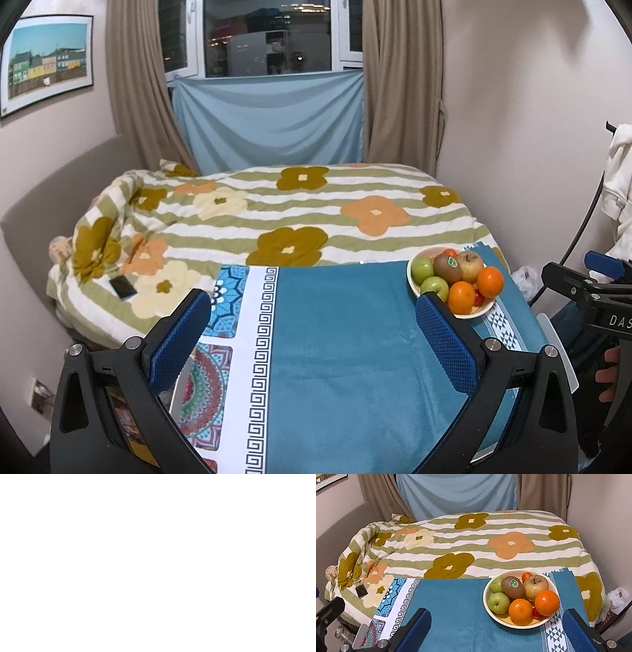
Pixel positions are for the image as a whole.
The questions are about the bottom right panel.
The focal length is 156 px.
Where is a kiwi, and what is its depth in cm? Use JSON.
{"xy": [512, 587], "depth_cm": 37.2}
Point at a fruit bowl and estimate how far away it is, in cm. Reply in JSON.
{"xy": [493, 616], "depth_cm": 35.7}
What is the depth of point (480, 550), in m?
0.937
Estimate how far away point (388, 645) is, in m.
0.062
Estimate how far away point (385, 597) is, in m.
0.451
